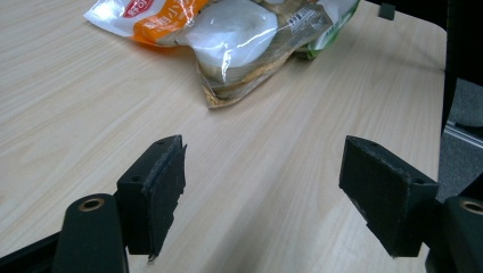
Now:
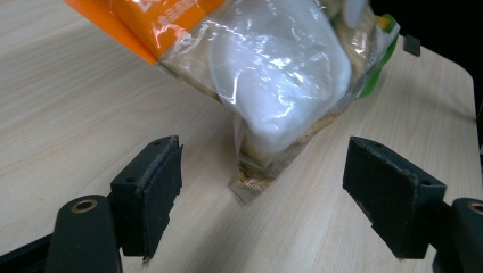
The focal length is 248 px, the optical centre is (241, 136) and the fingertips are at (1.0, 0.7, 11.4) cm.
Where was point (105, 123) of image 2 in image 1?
[118, 88]
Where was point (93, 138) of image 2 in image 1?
[110, 98]
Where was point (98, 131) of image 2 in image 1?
[113, 93]
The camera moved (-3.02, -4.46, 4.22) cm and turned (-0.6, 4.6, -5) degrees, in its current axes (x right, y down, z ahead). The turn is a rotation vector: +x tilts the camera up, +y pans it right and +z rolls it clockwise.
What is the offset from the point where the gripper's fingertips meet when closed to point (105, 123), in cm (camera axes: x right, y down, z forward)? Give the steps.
Same point in image 1: (118, 88)
Lens distortion: small
Without the rotation = (118, 88) rotated by (0.6, -4.6, 5) degrees = (97, 71)
Shift in y = 71 − 123 = -52 px
Pixels from centre = 71 − 136 = -65 px
Depth = (focal length × move down − pixels from centre × move ahead) ÷ shift = (248 × (-4.46) − (-65) × 4.22) ÷ (-52) = (-1106.08 − (-274.3)) ÷ (-52) = -831.78 ÷ (-52) = 16.0 cm
Right of the camera = (x − centre x) × depth ÷ focal length = (105 − 241) × 16.0 ÷ 248 = -8.8 cm
Down from the camera = (y − centre y) × depth ÷ focal length = (123 − 136) × 16.0 ÷ 248 = -0.8 cm
Offset = (right, down, depth) − fingertips = (-8.8, -0.8, 16.0) − (1.0, 0.7, 11.4) = (-9.8, -1.5, 4.6) cm
Between the fingers? no
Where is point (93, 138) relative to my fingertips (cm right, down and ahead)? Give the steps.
Same point in image 1: (110, 98)
Lens distortion: small
Without the rotation = (110, 98) rotated by (0.6, -4.6, 5) degrees = (87, 81)
Shift in y = 81 − 138 = -57 px
Pixels from centre = 81 − 136 = -55 px
Depth = (focal length × move down − pixels from centre × move ahead) ÷ shift = (248 × (-4.46) − (-55) × 4.22) ÷ (-57) = (-1106.08 − (-232.1)) ÷ (-57) = -873.98 ÷ (-57) = 15.3 cm
Right of the camera = (x − centre x) × depth ÷ focal length = (93 − 241) × 15.3 ÷ 248 = -9.1 cm
Down from the camera = (y − centre y) × depth ÷ focal length = (138 − 136) × 15.3 ÷ 248 = 0.1 cm
Offset = (right, down, depth) − fingertips = (-9.1, 0.1, 15.3) − (1.0, 0.7, 11.4) = (-10.1, -0.6, 3.9) cm
Between the fingers? no
